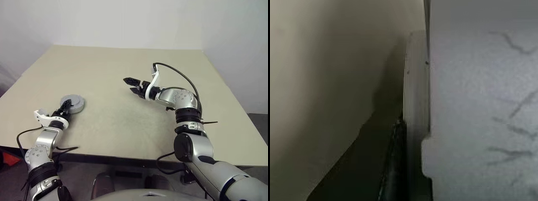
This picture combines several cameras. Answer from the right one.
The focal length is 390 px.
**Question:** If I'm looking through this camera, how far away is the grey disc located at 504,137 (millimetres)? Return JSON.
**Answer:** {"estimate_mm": 66}

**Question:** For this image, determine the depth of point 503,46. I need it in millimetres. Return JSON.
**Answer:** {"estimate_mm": 72}

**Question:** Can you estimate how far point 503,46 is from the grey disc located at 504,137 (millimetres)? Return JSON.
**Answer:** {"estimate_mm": 18}

